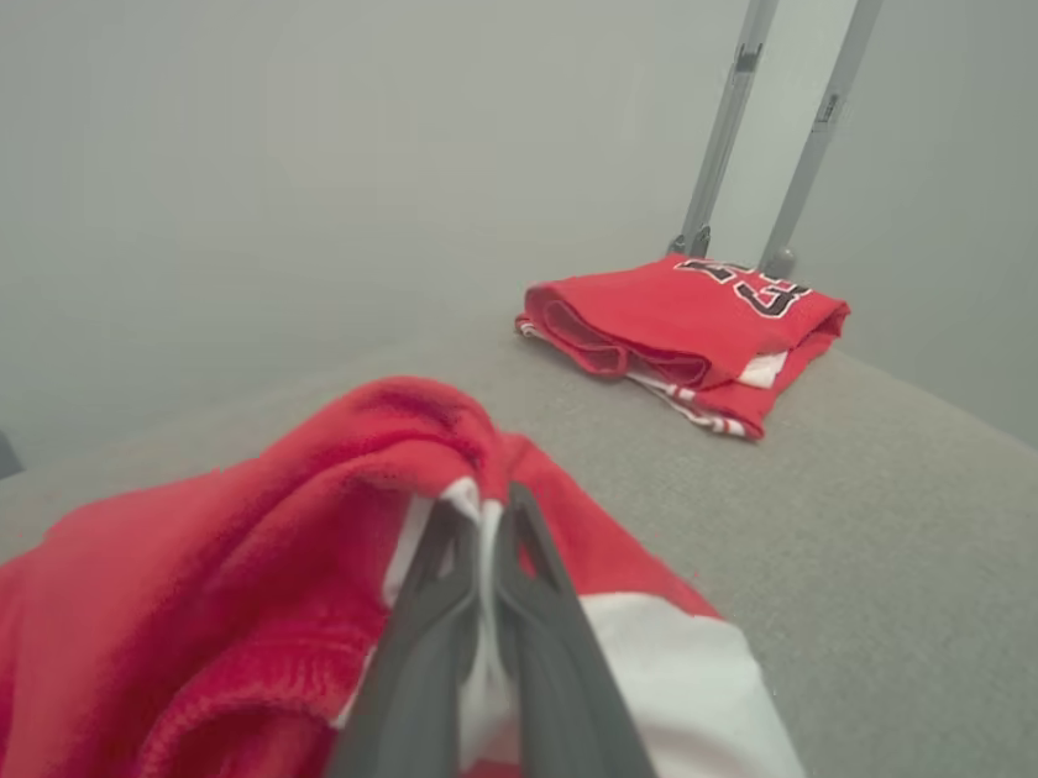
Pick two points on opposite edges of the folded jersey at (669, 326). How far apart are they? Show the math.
Real span ≈ 17.7 cm
Edge pixels: (548, 281), (799, 374)
Span in the image = √((799 − 548)² + (374 − 281)²) = 268 px
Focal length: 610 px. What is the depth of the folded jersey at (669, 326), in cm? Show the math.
Depth = focal length × real span ÷ span in the image = 610 × 17.7 ÷ 268 = 40.3 cm
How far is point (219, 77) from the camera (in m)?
0.455
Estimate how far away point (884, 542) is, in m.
0.280
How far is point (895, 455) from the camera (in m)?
0.341
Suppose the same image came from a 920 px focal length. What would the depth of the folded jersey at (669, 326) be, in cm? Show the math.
Depth = focal length × real span ÷ span in the image = 920 × 17.7 ÷ 268 = 60.8 cm
